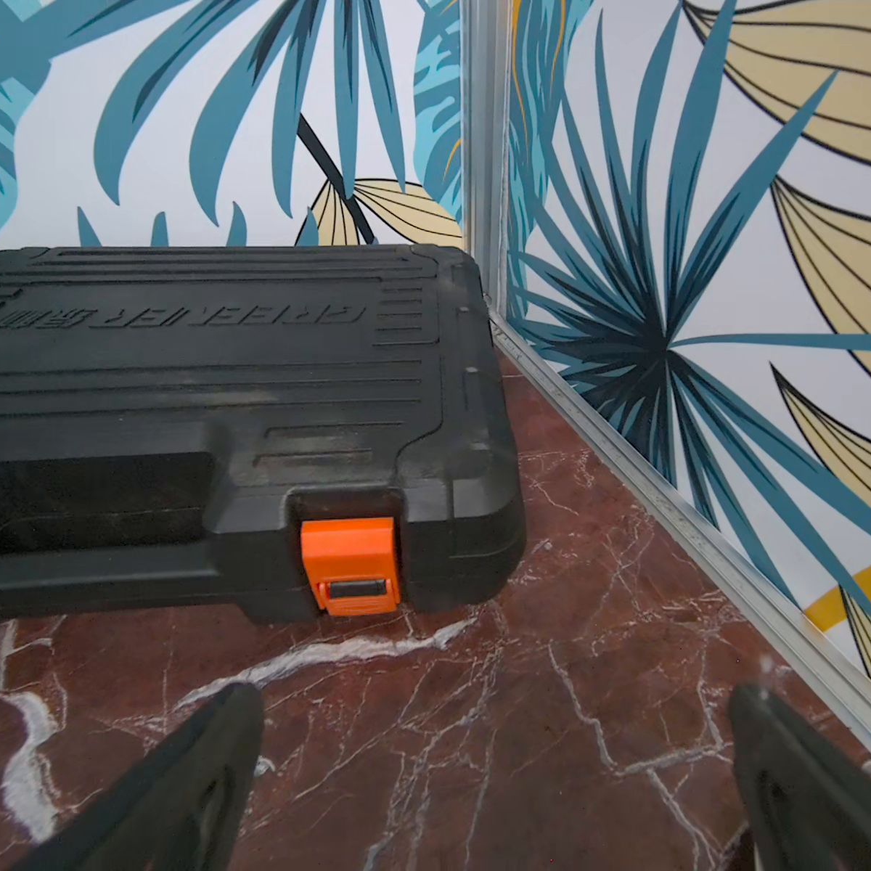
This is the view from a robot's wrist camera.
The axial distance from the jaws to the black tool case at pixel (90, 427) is 13 centimeters.
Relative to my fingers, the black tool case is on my left.
